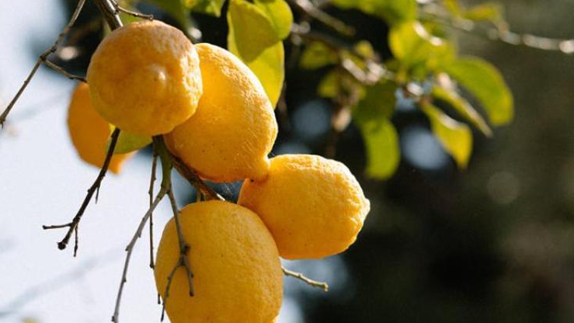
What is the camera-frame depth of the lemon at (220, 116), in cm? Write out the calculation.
Edges: (243, 62), (204, 179)
True size across the view: about 6.2 cm
Size in pixels = sqrt((243 - 204)^2 + (179 - 62)^2) = 123 px
Focal length: about 2830 px
Distance from the camera = focal length * true size / size in pixels = 2830 * 6.2 / 123 = 142.7 cm
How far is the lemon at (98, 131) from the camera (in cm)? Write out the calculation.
Edges: (70, 95), (119, 171)
True size across the view: about 5.4 cm
Size in pixels = sqrt((119 - 70)^2 + (171 - 95)^2) = 90 px
Distance from the camera = focal length * true size / size in pixels = 2830 * 5.4 / 90 = 169.8 cm
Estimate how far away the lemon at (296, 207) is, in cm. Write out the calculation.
Edges: (238, 202), (369, 203)
True size across the view: about 6.8 cm
Size in pixels = sqrt((369 - 238)^2 + (203 - 202)^2) = 131 px
Distance from the camera = focal length * true size / size in pixels = 2830 * 6.8 / 131 = 146.9 cm
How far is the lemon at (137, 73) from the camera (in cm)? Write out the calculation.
Edges: (148, 20), (148, 142)
True size across the view: about 6.0 cm
Size in pixels = 142 - 20 = 122 px
Distance from the camera = focal length * true size / size in pixels = 2830 * 6.0 / 122 = 139.2 cm
